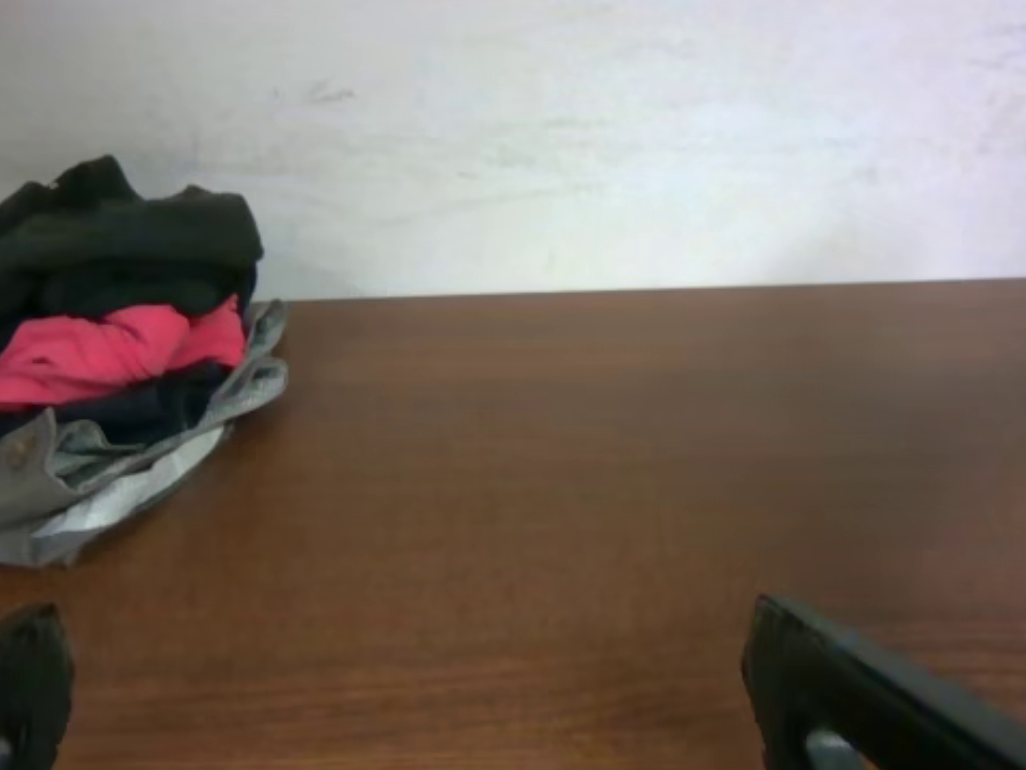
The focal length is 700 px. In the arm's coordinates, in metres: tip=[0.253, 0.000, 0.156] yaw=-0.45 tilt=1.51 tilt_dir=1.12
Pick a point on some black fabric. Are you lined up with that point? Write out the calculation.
Black fabric: at (82, 250)
Going straight down, the gripper lands: below the picture
Error right in the picture ≈ -0.177 m
Error up in the picture ≈ 0.291 m
Picture right, in the arm's axes = (cos(yaw), sin(yaw)) = (cos(-0.45), sin(-0.45)) = (0.900, -0.435)
Picture up, in the arm's axes = (-sin(yaw), cos(yaw)) = (0.435, 0.900)
Move = error right × picture right + error up × picture up = -0.177 × (0.900, -0.435) + 0.291 × (0.435, 0.900) = (-0.033, 0.339) m
Target = tip + move = (0.253, 0.000) + (-0.033, 0.339) = (0.220, 0.339) m
Length of the move = √((-0.033)² + 0.339²) = 0.341 m
Lined up (within 0.02 m)? 0.341 ≥ 0.02, so no
